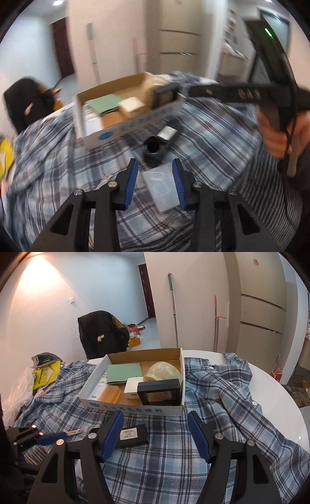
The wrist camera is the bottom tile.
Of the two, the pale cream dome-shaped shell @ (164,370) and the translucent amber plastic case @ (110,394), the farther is the translucent amber plastic case.
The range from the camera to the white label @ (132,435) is 7 inches.
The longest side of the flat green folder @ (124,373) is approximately 4 inches.
